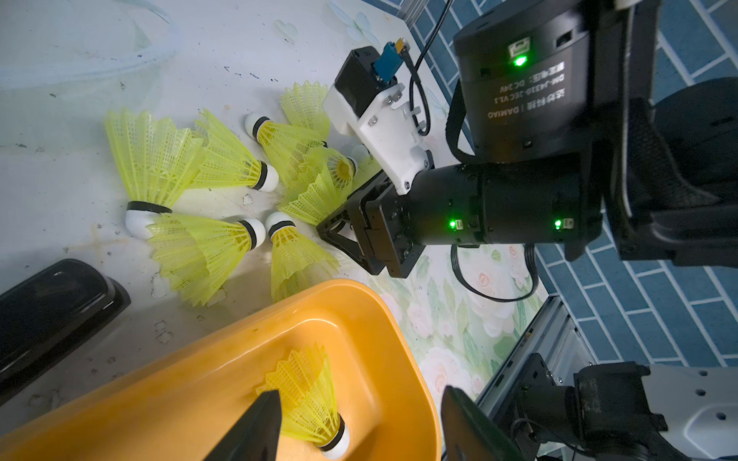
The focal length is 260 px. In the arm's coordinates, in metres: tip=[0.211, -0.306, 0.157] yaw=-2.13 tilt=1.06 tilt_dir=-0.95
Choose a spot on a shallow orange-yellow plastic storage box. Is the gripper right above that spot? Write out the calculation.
Shallow orange-yellow plastic storage box: pixel (165, 412)
Spot straight below the gripper: (257, 390)
Offset right in the picture ≈ -0.056 m
Offset up in the picture ≈ -0.012 m
Picture right, in the arm's axes = (cos(yaw), sin(yaw)) = (cos(-2.13), sin(-2.13)) = (-0.531, -0.848)
Picture up, in the arm's axes = (-sin(yaw), cos(yaw)) = (0.848, -0.531)
Move = offset right · picture right + offset up · picture up = -0.056 · (-0.531, -0.848) + (-0.012) · (0.848, -0.531) = (0.020, 0.054) m
New position = tip + move = (0.211, -0.306) + (0.020, 0.054) = (0.231, -0.252) m
Distance to move = √(0.020² + 0.054²) = 0.058 m
Lined up (within 0.02 m)? 0.058 ≥ 0.02, so no
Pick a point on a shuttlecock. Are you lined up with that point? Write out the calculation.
Shuttlecock: pixel (157, 152)
Spot straight below the gripper: (257, 390)
Offset right in the picture ≈ -0.103 m
Offset up in the picture ≈ 0.140 m
Picture right, in the arm's axes = (cos(yaw), sin(yaw)) = (cos(-2.13), sin(-2.13)) = (-0.531, -0.848)
Picture up, in the arm's axes = (-sin(yaw), cos(yaw)) = (0.848, -0.531)
Move = offset right · picture right + offset up · picture up = -0.103 · (-0.531, -0.848) + 0.140 · (0.848, -0.531) = (0.173, 0.013) m
New position = tip + move = (0.211, -0.306) + (0.173, 0.013) = (0.384, -0.293) m
Distance to move = √(0.173² + 0.013²) = 0.173 m
Lined up (within 0.02 m)? 0.173 ≥ 0.02, so no
